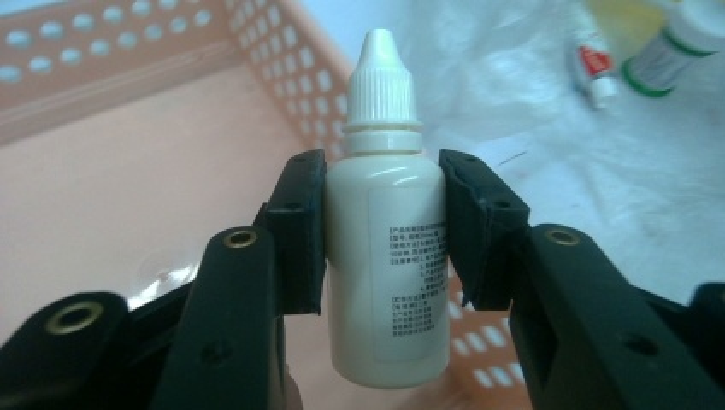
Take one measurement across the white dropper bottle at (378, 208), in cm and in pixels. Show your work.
Real size ≈ 2.6 cm
Opposite edges: (328, 210), (445, 207)
Apparent size = √((445 - 328)² + (210 - 207)²) = 117 px
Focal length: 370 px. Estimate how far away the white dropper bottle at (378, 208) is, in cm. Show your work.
Depth = focal length · real size / apparent size = 370 · 2.6 / 117 = 8.2 cm
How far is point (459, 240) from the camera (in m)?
0.079
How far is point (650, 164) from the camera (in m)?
0.244
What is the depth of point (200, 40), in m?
0.235
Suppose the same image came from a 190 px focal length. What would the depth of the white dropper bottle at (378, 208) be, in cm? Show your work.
Depth = focal length · real size / apparent size = 190 · 2.6 / 117 = 4.2 cm
